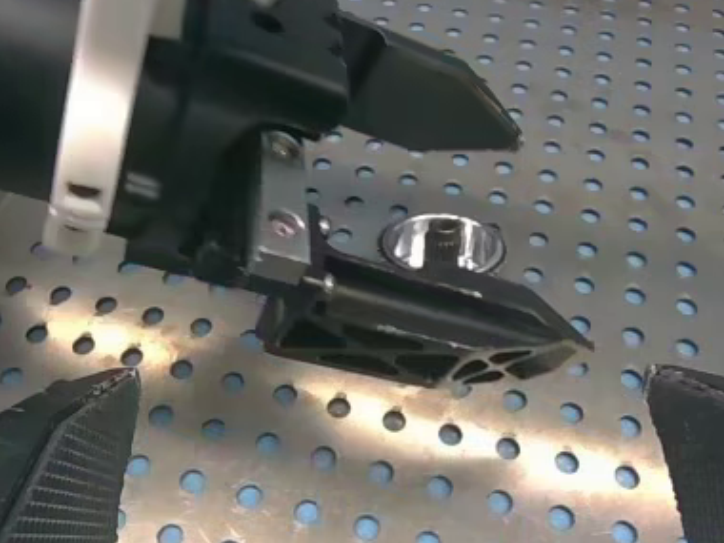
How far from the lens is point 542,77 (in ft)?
1.037

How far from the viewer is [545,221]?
0.262m

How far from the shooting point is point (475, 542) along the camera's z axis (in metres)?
0.188

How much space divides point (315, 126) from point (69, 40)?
0.047 m

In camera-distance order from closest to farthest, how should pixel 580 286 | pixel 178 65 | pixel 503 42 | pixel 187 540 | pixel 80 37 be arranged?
pixel 80 37
pixel 178 65
pixel 187 540
pixel 580 286
pixel 503 42

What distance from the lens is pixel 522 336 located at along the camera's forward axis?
0.164 meters

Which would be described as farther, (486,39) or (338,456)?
(486,39)

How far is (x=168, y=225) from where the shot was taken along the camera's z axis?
5.80 inches

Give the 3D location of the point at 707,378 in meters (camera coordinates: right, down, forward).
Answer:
(0.043, 0.014, 0.097)

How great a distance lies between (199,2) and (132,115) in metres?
0.025

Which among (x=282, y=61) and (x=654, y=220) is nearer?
(x=282, y=61)

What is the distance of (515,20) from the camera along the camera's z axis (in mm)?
342

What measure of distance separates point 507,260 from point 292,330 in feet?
0.368

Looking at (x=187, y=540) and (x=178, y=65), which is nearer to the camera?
(x=178, y=65)

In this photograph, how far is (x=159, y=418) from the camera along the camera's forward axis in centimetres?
20.1

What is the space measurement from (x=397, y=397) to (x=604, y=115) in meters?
0.157

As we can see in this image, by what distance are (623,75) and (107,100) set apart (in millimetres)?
257

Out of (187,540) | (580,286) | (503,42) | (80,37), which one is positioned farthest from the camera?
(503,42)

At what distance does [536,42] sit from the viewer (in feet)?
1.090

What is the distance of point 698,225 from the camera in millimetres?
268

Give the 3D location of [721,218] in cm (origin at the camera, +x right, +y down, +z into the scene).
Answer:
(12.4, -1.8, 27.1)

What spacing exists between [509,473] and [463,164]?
0.122 metres

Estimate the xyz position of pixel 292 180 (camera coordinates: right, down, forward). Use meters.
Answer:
(-0.013, -0.017, 0.143)
